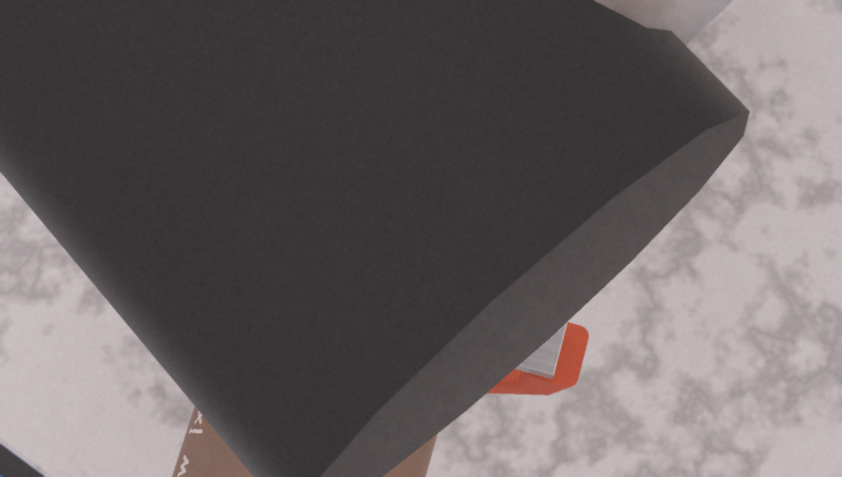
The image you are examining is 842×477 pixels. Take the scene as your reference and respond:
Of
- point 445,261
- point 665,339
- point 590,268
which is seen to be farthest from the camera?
point 665,339

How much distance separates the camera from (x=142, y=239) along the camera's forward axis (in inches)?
8.60

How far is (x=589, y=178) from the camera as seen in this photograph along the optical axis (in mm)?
200

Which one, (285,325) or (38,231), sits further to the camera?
(38,231)

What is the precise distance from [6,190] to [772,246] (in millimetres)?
339

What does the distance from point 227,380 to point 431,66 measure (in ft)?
0.18

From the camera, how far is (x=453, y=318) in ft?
0.65

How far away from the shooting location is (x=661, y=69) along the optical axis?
0.714ft

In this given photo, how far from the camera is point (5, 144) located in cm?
23.5

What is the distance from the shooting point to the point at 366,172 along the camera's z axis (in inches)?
7.89

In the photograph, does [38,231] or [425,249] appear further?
[38,231]

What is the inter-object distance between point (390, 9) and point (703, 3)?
5.6 centimetres

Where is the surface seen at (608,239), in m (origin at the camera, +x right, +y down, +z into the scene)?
(0.029, 0.000, 0.232)

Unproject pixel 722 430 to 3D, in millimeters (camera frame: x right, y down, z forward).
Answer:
(128, 82, 645)

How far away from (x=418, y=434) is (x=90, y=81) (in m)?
0.09

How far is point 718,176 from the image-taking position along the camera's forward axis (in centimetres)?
67.3

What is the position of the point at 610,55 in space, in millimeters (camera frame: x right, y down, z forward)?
(27, -26, 213)

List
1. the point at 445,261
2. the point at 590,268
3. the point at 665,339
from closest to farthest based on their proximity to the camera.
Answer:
1. the point at 445,261
2. the point at 590,268
3. the point at 665,339

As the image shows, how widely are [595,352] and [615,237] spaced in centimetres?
42.3

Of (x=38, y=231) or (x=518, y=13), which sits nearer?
(x=518, y=13)

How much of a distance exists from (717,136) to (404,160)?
0.176 feet

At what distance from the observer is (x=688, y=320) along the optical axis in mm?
657

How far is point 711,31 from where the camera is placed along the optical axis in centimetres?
69.1
